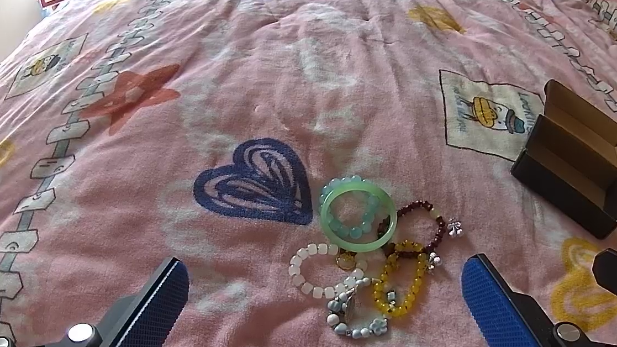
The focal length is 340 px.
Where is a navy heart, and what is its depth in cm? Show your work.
Pixel: (265, 182)
Edges: (203, 171), (308, 184)
Span in pixels = sqrt((308 - 203)**2 + (184 - 171)**2) = 106 px
Actual span ~ 11.7 cm
Depth = focal length * actual span / span in pixels = 340 * 11.7 / 106 = 37.5 cm
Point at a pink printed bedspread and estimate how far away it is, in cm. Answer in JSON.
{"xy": [397, 63], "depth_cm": 50.5}
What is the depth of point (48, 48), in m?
0.582
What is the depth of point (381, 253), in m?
0.314
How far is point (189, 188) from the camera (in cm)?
34.4
